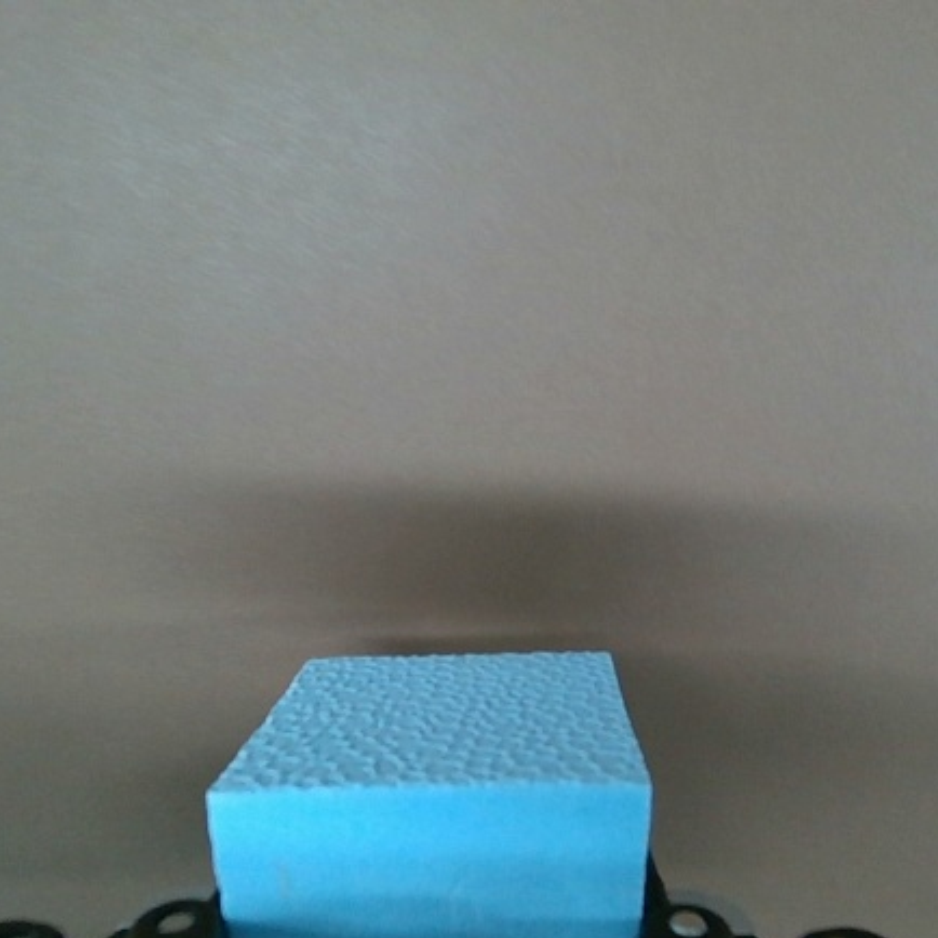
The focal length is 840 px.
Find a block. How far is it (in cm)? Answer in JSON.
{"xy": [431, 820], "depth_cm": 11.1}
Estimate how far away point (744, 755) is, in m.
0.223
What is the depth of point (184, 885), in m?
0.217
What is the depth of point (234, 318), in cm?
18.8
